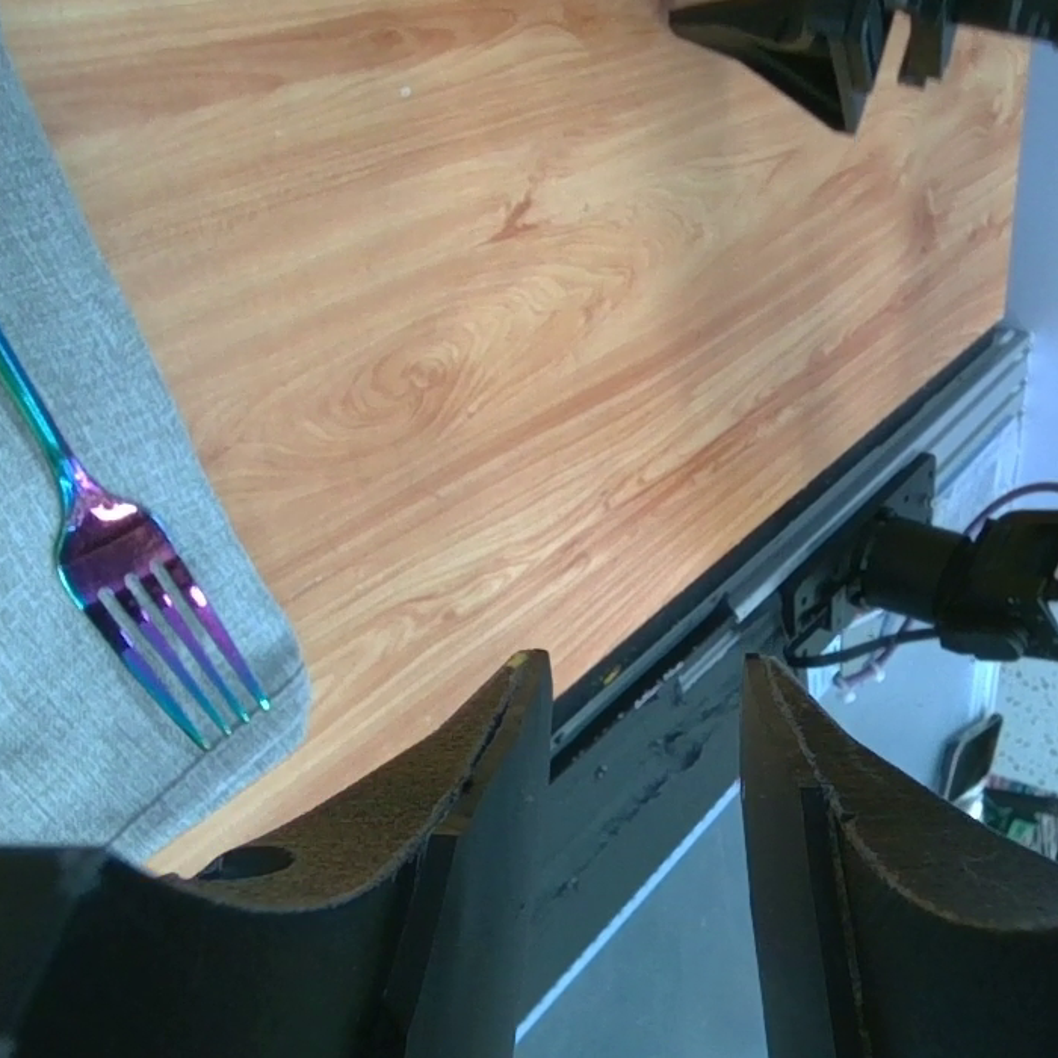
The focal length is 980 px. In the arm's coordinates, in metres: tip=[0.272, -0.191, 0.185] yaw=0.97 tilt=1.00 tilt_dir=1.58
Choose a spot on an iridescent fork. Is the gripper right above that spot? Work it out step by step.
Iridescent fork: pixel (112, 567)
Spot straight below the gripper: (140, 480)
Gap right in the image ≈ -0.011 m
Gap up in the image ≈ -0.020 m
Image right, in the arm's axes = (cos(yaw), sin(yaw)) = (cos(0.97), sin(0.97)) = (0.565, 0.825)
Image up, in the arm's axes = (-sin(yaw), cos(yaw)) = (-0.825, 0.565)
Move = gap right × image right + gap up × image up = -0.011 × (0.565, 0.825) + (-0.020) × (-0.825, 0.565) = (0.010, -0.020) m
Goal = tip + move = (0.272, -0.191) + (0.010, -0.020) = (0.282, -0.211) m
Distance to move = √(0.010² + (-0.020)²) = 0.022 m
Lined up (within 0.02 m)? 0.022 ≥ 0.02, so no
